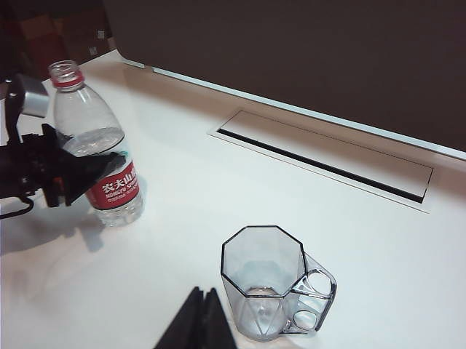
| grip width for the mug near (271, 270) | 9 cm. |
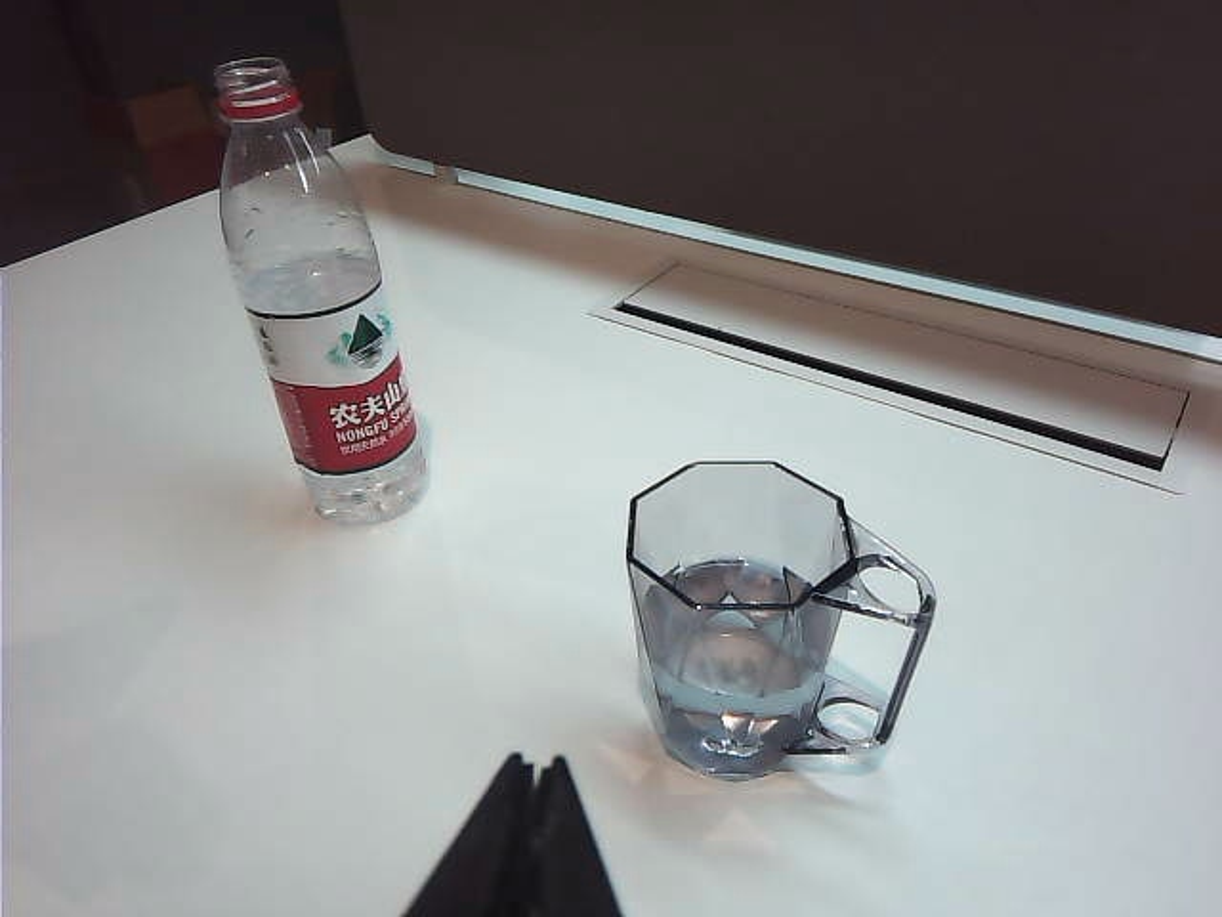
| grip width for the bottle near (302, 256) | 6 cm. |
